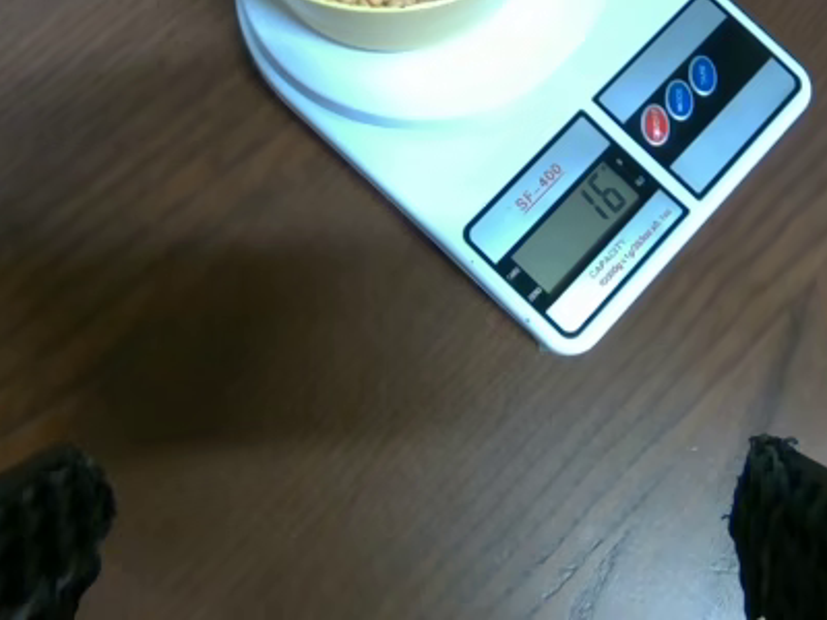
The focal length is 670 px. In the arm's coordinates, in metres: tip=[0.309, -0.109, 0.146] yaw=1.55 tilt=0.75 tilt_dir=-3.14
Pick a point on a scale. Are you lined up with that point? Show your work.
Scale: pixel (559, 135)
Going straight down, the gripper lands at: (431, 466)
Error right in the image ~ 0.048 m
Error up in the image ~ 0.119 m
Image right, in the arm's axes = (cos(yaw), sin(yaw)) = (cos(1.55), sin(1.55)) = (0.021, 1.000)
Image up, in the arm's axes = (-sin(yaw), cos(yaw)) = (-1.000, 0.021)
Move = error right * image right + error up * image up = 0.048 * (0.021, 1.000) + 0.119 * (-1.000, 0.021) = (-0.118, 0.050) m
Goal = tip + move = (0.309, -0.109) + (-0.118, 0.050) = (0.191, -0.059) m
Length of the move = sqrt((-0.118)**2 + 0.050**2) = 0.128 m
Lined up (within 0.02 m)? 0.128 >= 0.02, so no
